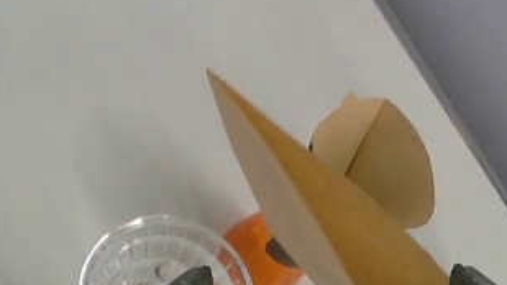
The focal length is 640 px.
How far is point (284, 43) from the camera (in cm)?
83.4
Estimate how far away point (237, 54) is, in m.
0.781
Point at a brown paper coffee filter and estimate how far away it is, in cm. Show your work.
Pixel: (366, 140)
Opposite edges: (334, 113), (434, 193)
Span in pixels = √((434 - 334)² + (193 - 113)²) = 128 px
True span ≈ 9.9 cm
Distance = focal length × true span / span in pixels = 640 × 9.9 / 128 = 49.5 cm
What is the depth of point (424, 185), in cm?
50.1
